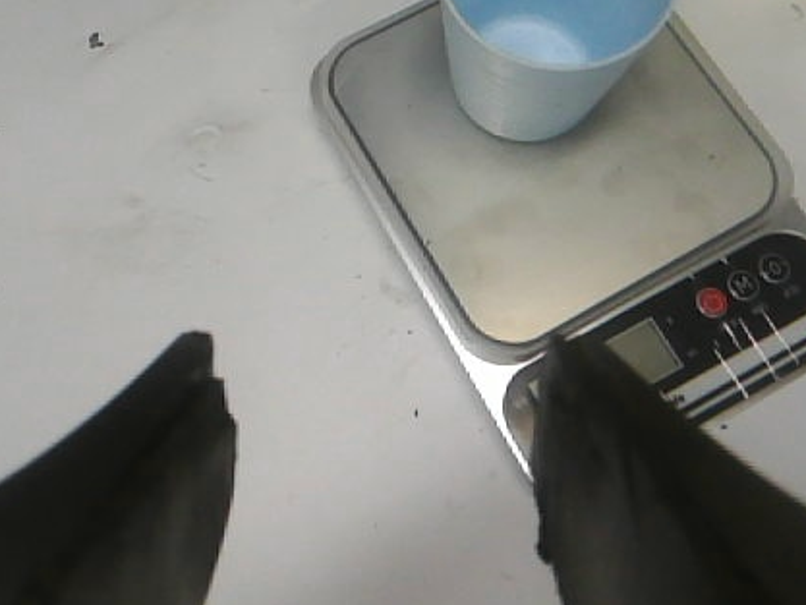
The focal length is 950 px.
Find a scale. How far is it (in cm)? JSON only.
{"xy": [652, 232], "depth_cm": 35.2}
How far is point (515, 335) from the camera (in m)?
0.34
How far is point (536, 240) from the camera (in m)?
0.35
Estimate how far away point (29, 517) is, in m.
0.08
